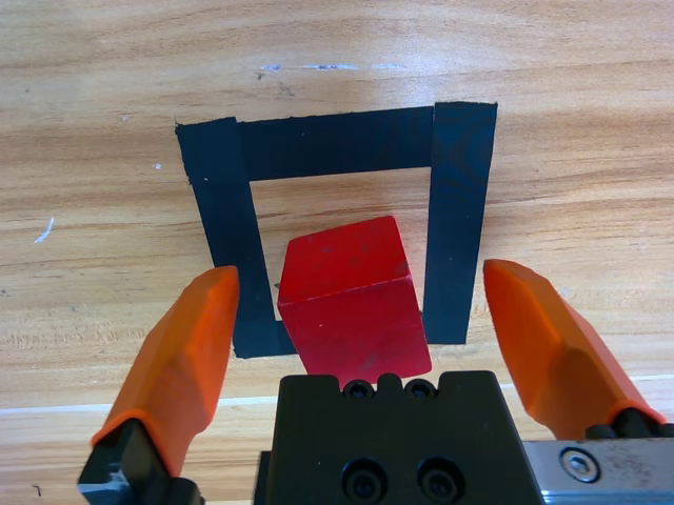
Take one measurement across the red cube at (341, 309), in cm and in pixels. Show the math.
Actual size ≈ 3.8 cm
Edge pixels: (284, 323), (414, 292)
Size in pixels = √((414 - 284)² + (323 - 292)²) = 134 px
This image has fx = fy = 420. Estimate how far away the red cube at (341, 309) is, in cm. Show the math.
Depth = focal length · actual size / size in pixels = 420 · 3.8 / 134 = 11.9 cm
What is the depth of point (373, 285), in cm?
11.4
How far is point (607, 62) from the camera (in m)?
0.123
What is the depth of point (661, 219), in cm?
15.1
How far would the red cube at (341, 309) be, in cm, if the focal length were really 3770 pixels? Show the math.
Depth = focal length · actual size / size in pixels = 3770 · 3.8 / 134 = 106.9 cm
